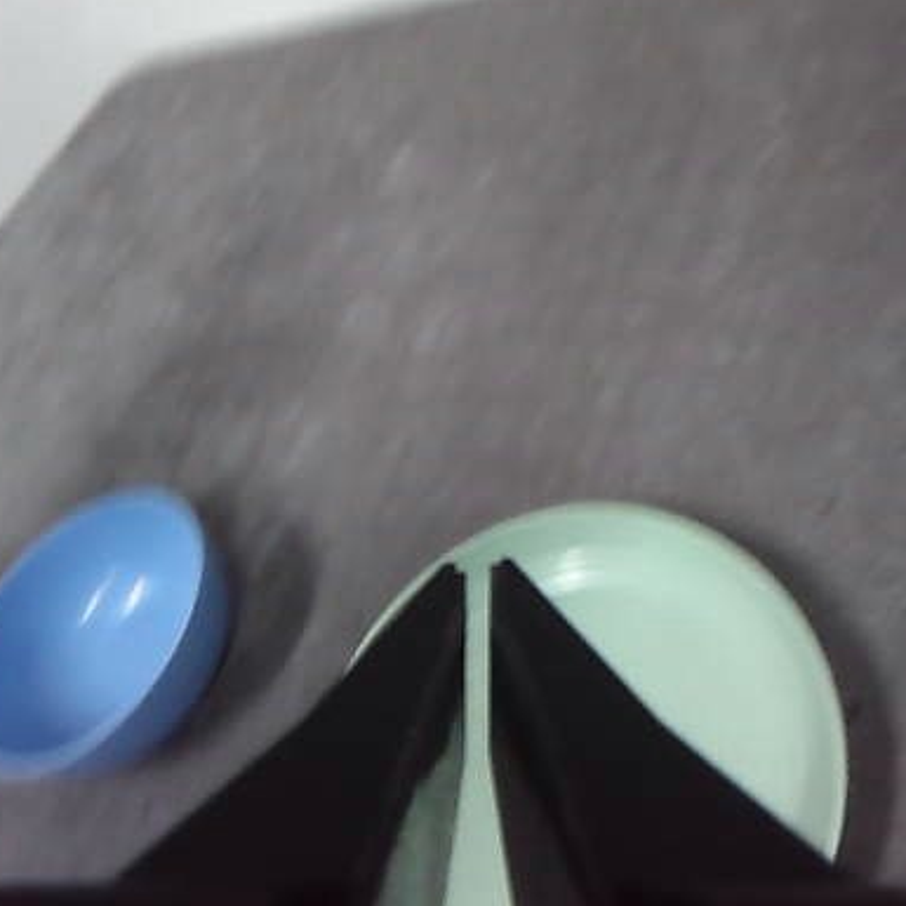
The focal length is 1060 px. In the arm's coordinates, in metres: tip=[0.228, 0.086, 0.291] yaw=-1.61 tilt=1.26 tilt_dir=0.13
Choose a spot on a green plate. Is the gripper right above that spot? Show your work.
Green plate: at (693, 664)
Where the gripper would land: below the image
Gap right in the image ≈ -0.044 m
Gap up in the image ≈ 0.145 m
Image right, in the arm's axes = (cos(yaw), sin(yaw)) = (cos(-1.61), sin(-1.61)) = (-0.039, -0.999)
Image up, in the arm's axes = (-sin(yaw), cos(yaw)) = (0.999, -0.039)
Move = gap right × image right + gap up × image up = -0.044 × (-0.039, -0.999) + 0.145 × (0.999, -0.039) = (0.147, 0.038) m
Target = tip + move = (0.228, 0.086) + (0.147, 0.038) = (0.375, 0.124) m
Distance to move = √(0.147² + 0.038²) = 0.152 m
Lined up (within 0.02 m)? 0.152 ≥ 0.02, so no
